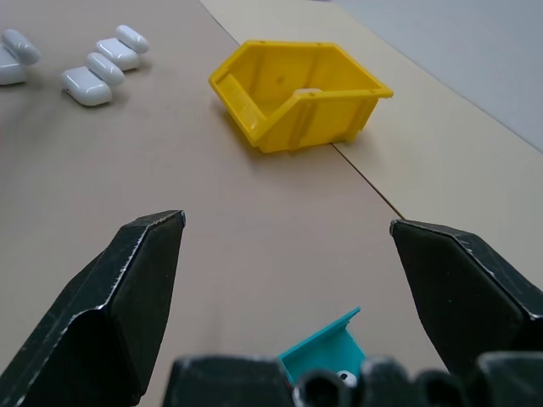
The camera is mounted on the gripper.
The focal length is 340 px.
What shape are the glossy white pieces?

Rounded and smooth-edged

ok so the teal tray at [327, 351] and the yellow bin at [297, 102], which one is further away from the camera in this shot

yellow bin

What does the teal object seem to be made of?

Plastic

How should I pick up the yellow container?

Grip it gently by a rim or side wall and keep it level so nothing inside falls out.

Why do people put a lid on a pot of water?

A lid traps heat and steam, so the water boils faster.

